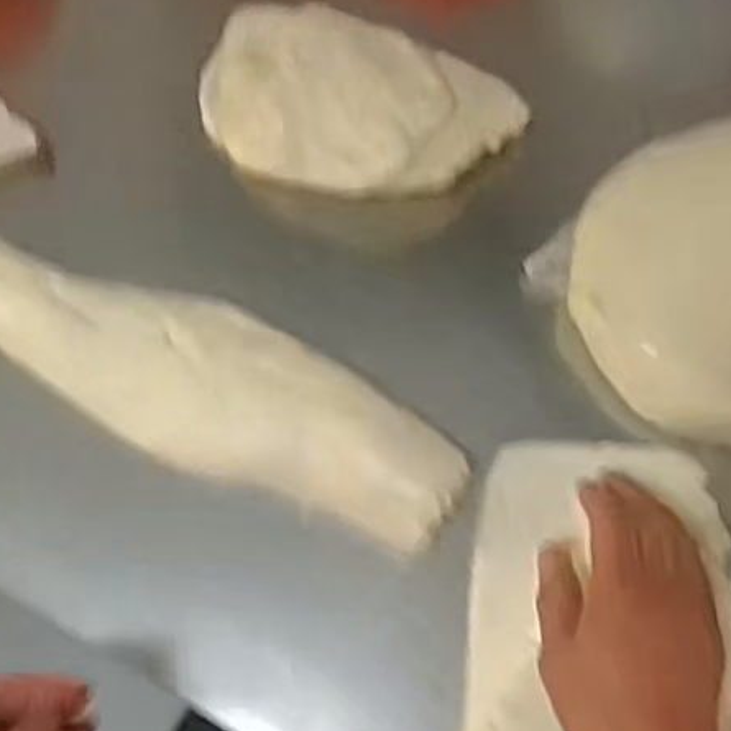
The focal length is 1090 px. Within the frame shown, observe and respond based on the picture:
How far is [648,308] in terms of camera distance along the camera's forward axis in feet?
2.271

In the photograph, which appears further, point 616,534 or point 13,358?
point 13,358

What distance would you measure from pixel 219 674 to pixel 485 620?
16.5cm

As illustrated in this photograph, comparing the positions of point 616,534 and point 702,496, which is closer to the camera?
point 616,534

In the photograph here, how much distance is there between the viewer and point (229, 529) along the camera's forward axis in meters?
0.664

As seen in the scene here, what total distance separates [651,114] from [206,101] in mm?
440

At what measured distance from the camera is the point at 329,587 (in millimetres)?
661

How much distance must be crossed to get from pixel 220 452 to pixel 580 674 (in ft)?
0.861

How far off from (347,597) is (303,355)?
151 millimetres

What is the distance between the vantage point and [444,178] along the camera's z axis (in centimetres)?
72.8

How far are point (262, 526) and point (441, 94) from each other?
30.0 centimetres

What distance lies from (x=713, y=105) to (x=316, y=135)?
411 mm

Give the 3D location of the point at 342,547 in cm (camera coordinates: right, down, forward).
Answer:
(-1.4, 11.2, 66.3)

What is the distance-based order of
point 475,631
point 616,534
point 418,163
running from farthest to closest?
point 418,163, point 475,631, point 616,534

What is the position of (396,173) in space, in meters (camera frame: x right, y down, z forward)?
(0.020, -0.122, 0.716)

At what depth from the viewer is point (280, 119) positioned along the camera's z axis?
2.374ft

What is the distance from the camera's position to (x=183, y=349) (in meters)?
0.684

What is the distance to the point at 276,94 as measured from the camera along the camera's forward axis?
0.727 metres

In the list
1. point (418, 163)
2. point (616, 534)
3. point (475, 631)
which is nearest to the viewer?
point (616, 534)

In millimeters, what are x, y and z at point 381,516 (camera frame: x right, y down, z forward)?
(10, 92, 658)

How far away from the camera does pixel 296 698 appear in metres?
0.650

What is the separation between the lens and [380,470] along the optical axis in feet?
2.162
